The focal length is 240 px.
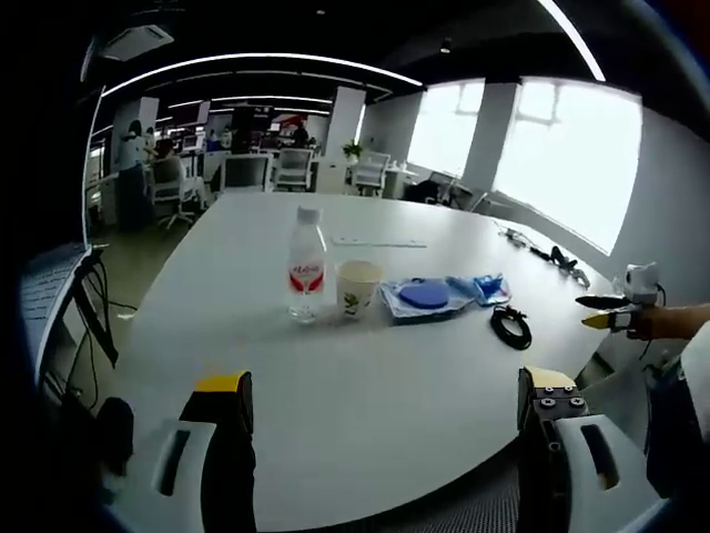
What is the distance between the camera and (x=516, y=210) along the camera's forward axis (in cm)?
235.6

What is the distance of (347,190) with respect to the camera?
3243 mm

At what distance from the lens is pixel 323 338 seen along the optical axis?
330mm

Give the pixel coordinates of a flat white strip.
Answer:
(377, 241)

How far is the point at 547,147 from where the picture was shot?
1868mm

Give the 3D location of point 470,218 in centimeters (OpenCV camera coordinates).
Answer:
(56.4, -33.7, 132.5)

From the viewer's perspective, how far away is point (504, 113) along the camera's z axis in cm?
223.7

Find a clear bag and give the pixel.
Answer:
(401, 311)

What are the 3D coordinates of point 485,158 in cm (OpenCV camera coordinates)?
(147.3, -158.5, 271.1)

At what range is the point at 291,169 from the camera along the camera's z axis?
2.749 m

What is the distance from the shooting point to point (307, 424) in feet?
0.690

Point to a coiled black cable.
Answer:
[511, 325]

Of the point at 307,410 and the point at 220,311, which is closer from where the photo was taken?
the point at 307,410

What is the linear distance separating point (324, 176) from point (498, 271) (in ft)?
9.479

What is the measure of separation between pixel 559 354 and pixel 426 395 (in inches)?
13.80

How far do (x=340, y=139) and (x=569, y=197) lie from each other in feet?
16.346

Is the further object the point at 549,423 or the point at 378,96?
the point at 378,96

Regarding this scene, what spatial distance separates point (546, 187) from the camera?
79.04 inches

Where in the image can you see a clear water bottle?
[306, 267]

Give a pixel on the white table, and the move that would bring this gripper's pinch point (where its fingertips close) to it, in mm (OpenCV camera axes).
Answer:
(366, 390), offset (-12, 94, 144)

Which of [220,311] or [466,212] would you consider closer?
[220,311]

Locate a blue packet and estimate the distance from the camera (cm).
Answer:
(483,288), 51.5 cm

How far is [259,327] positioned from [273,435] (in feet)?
0.567
